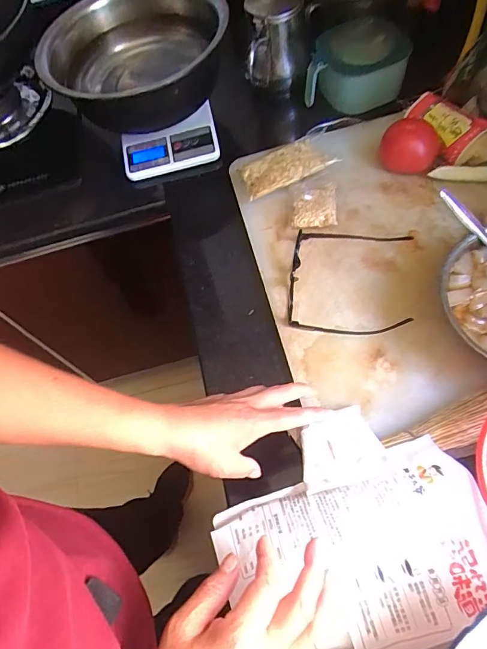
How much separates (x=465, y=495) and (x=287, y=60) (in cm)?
66.2

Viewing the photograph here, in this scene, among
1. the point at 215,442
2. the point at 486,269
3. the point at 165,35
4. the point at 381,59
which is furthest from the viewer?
the point at 165,35

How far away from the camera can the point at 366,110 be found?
706 mm

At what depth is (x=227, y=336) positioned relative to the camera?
0.585 metres

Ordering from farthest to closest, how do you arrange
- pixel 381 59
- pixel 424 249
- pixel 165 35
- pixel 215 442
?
1. pixel 165 35
2. pixel 381 59
3. pixel 424 249
4. pixel 215 442

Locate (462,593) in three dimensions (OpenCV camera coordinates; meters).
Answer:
(0.172, 0.211, 0.350)

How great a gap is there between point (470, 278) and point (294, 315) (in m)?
0.196

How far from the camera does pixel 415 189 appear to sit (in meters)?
0.609

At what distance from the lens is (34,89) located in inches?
34.74

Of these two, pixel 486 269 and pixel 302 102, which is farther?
pixel 302 102

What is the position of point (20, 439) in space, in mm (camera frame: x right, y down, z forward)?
(-166, 85, 332)

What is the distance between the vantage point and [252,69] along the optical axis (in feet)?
2.253

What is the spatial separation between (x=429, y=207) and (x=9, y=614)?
1.981ft

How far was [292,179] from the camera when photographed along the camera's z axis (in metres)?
0.622

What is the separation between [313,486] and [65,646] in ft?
0.791

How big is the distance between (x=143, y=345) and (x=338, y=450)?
41.31 inches

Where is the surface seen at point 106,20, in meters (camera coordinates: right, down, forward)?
(-0.230, -0.511, 0.749)

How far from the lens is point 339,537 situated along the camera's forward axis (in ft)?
1.219

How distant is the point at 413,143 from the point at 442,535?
0.473 meters

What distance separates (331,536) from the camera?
373mm

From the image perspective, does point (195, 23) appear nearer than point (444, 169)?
No

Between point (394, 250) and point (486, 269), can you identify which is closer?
point (486, 269)

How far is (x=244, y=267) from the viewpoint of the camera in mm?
609
